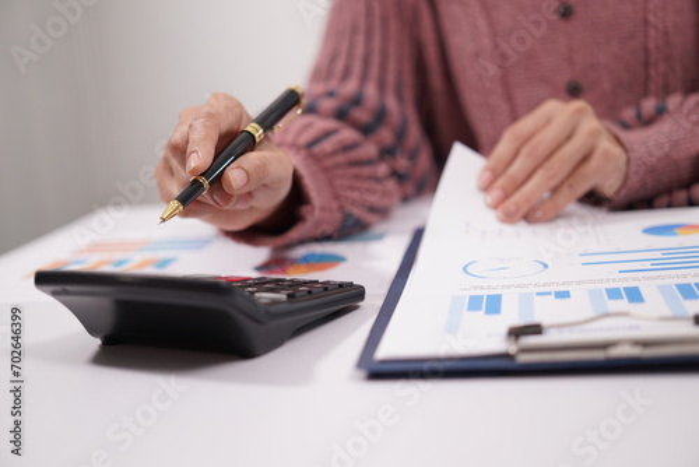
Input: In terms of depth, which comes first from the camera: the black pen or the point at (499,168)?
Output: the black pen
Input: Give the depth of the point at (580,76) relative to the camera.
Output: 0.868 meters
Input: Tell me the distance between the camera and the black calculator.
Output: 0.512 meters
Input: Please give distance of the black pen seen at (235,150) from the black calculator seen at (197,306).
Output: 0.146 meters
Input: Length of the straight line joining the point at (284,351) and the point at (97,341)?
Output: 0.110 meters
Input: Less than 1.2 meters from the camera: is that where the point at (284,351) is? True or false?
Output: true
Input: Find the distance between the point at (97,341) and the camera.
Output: 0.569 meters
